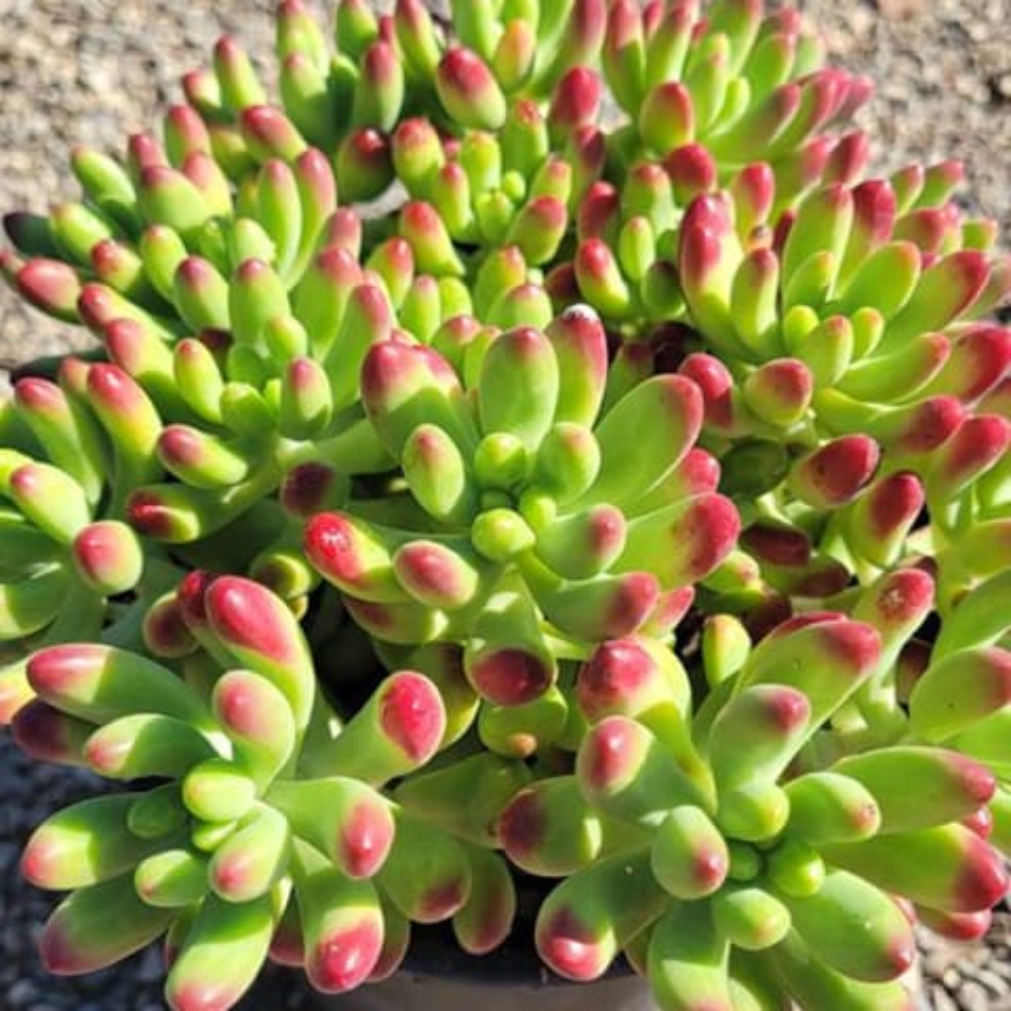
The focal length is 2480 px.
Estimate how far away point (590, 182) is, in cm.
44.5
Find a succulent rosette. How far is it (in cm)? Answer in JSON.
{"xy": [525, 504], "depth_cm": 36.2}
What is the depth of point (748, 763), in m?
0.344
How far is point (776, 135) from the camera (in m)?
0.445
